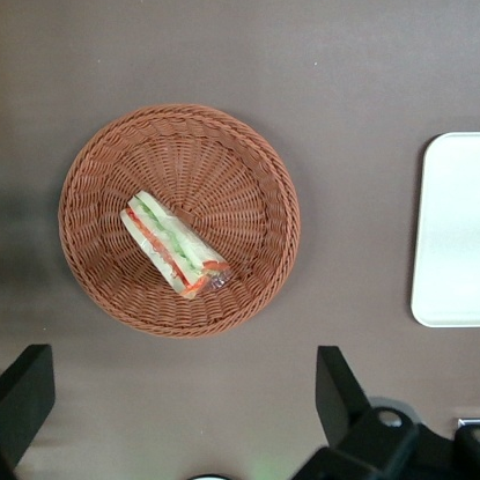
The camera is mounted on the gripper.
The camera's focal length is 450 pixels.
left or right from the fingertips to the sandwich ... Left.
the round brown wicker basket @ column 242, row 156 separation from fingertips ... 40.9 centimetres.
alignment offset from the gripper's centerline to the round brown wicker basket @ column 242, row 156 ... Right 4.0 centimetres, up 5.0 centimetres.
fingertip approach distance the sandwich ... 33.7 centimetres.
